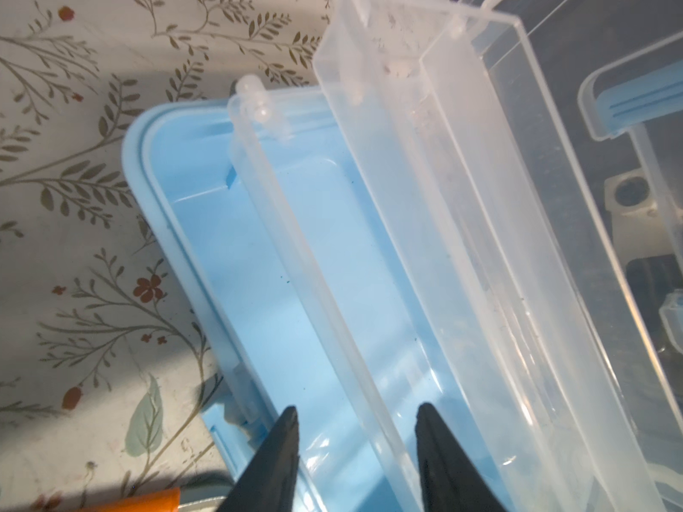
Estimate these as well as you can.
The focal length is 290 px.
What depth would a depth sensor at the camera report for the surface at (160, 470), in cm?
14 centimeters
Tell me the distance from the camera to the surface at (57, 389). Report lengths in cm.
13 centimeters
In the actual world, the surface at (99, 59) is how far from the surface at (103, 361), in cm?
15 centimeters
Camera distance of the surface at (124, 113), in cm?
17 centimeters
